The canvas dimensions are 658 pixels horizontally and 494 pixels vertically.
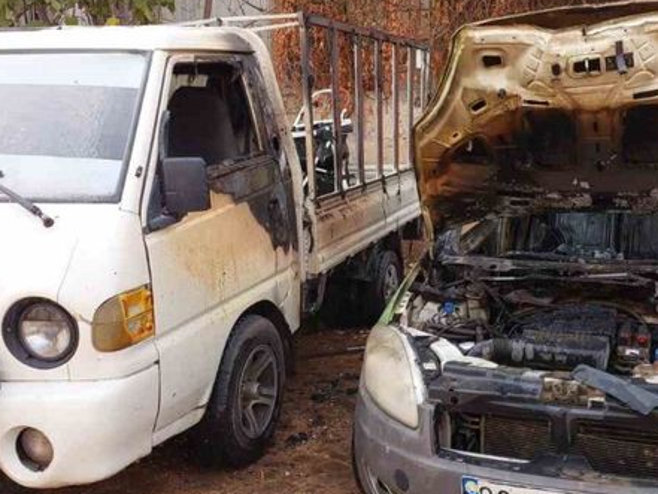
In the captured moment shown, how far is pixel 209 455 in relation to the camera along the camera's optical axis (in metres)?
3.96

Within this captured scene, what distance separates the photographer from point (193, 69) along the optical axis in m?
4.04

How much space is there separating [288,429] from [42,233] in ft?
6.45

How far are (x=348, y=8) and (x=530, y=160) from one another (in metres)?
5.49

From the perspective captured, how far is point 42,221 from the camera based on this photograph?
10.3 ft

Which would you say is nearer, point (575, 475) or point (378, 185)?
point (575, 475)

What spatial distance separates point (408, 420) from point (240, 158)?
1.72 metres

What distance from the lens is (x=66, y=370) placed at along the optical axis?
305cm

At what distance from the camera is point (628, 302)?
141 inches

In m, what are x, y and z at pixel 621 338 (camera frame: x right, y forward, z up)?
(1.17, 3.37, -0.36)

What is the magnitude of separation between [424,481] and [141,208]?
4.83 feet

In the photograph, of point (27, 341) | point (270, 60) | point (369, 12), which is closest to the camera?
point (27, 341)

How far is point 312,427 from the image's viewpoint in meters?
4.61

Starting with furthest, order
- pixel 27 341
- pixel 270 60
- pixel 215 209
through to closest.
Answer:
pixel 270 60
pixel 215 209
pixel 27 341

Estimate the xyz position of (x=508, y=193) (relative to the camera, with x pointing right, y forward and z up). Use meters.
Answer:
(0.87, 4.13, 0.26)

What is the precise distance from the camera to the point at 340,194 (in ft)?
18.1

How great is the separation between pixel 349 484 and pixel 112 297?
1532mm

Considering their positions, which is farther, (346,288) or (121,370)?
(346,288)

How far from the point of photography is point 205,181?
11.1 feet

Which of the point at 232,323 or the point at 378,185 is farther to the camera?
the point at 378,185

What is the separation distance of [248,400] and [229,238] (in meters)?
0.80

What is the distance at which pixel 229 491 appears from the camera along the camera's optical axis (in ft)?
12.9

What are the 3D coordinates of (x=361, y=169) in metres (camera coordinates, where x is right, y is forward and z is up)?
(0.23, 6.03, 0.54)
